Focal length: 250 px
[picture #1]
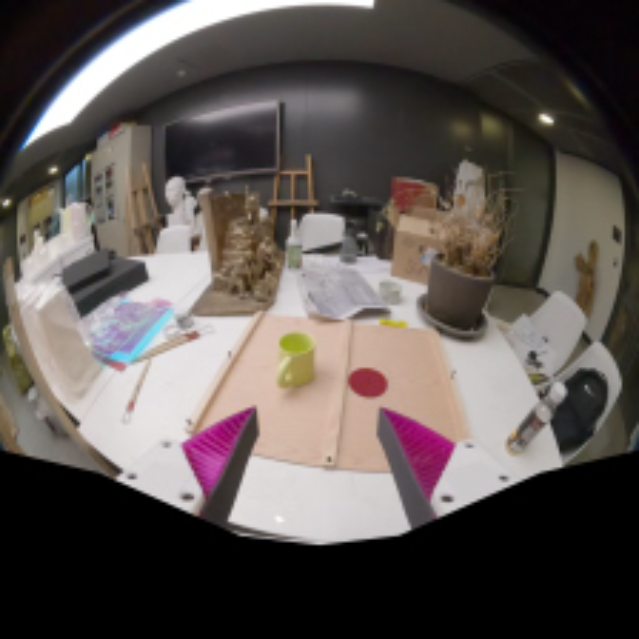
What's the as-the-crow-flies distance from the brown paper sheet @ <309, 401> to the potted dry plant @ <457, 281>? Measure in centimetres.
52.2
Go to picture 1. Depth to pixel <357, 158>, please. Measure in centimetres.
217.9
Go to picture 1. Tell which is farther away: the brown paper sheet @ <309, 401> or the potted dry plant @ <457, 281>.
potted dry plant
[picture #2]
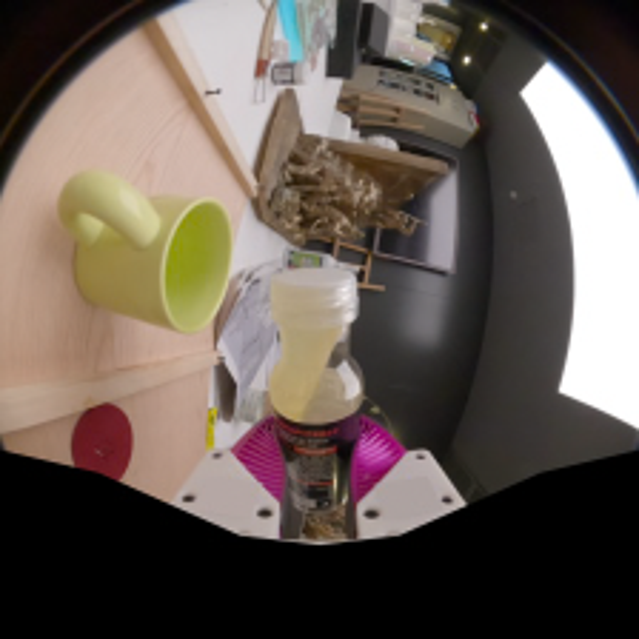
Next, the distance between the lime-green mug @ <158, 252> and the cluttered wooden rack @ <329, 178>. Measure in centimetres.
42.1
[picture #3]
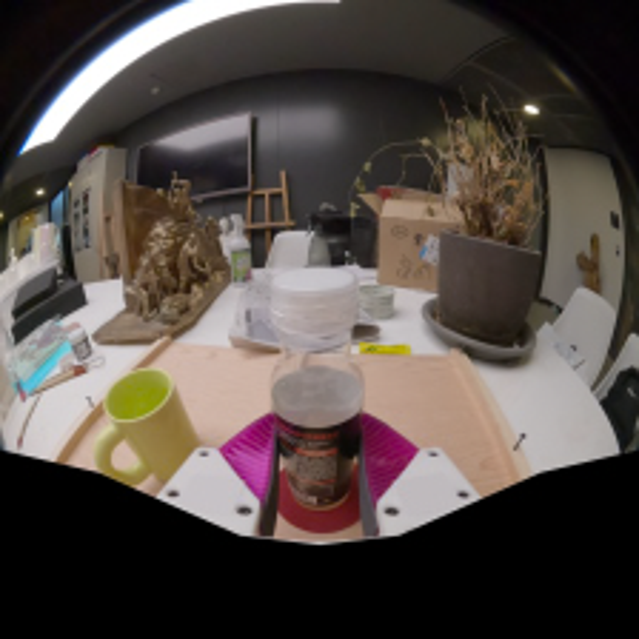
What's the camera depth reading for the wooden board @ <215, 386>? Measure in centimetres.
32.9
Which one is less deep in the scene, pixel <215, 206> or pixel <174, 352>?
pixel <174, 352>
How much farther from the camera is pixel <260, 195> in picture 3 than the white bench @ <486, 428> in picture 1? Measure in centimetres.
175.0
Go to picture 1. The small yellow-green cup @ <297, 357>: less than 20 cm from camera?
no
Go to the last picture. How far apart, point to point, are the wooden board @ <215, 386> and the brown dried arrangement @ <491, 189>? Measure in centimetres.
60.7
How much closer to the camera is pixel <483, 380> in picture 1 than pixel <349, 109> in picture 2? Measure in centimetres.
145.4
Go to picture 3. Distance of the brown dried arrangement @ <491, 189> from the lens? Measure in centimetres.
35.3
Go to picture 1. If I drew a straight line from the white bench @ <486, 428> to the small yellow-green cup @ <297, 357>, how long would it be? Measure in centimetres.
45.4
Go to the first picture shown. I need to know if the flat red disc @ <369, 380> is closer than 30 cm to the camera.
no
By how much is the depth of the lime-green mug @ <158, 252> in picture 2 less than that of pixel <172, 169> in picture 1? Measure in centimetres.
205.3
